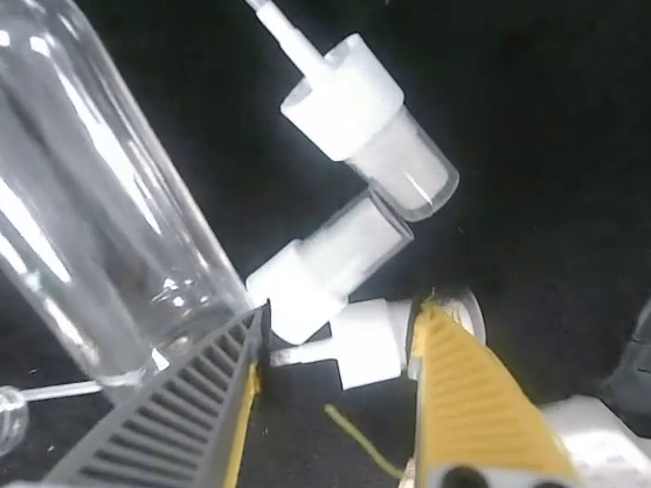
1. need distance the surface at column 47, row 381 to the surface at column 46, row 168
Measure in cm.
8.6 centimeters
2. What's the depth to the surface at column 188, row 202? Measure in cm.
14.1 centimeters
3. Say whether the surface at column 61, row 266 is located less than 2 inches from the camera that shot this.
No
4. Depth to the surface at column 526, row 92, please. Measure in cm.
13.5 centimeters
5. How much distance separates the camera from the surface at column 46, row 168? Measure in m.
0.124 meters
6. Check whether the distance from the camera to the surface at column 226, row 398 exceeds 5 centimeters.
Yes
